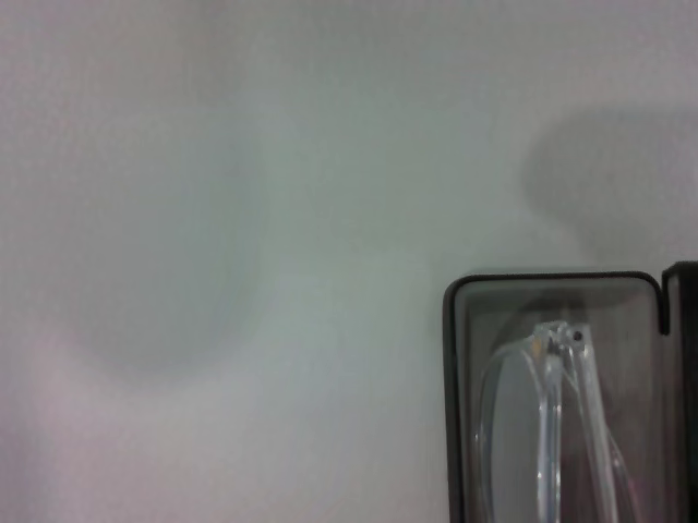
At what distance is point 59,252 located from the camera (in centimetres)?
22.5

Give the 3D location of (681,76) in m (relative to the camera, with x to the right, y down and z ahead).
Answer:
(0.115, -0.066, 0.235)

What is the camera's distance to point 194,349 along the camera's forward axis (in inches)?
8.89

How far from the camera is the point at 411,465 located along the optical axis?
0.225 m

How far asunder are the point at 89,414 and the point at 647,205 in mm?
204

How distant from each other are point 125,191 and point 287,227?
56 millimetres

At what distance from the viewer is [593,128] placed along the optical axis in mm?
234

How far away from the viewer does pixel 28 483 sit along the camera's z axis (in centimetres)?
22.2

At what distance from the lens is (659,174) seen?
23.3 centimetres

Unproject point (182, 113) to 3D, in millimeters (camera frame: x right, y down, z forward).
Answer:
(-60, -52, 229)

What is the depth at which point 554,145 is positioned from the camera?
0.233 metres

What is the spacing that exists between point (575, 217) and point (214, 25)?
0.467ft

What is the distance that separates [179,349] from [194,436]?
0.030 meters

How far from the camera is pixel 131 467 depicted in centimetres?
22.3

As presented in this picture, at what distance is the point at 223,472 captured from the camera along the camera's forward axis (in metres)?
0.223

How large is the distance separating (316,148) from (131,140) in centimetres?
6.3

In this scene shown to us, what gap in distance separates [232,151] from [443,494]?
137 mm

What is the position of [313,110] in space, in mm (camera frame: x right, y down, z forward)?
(-15, -53, 230)
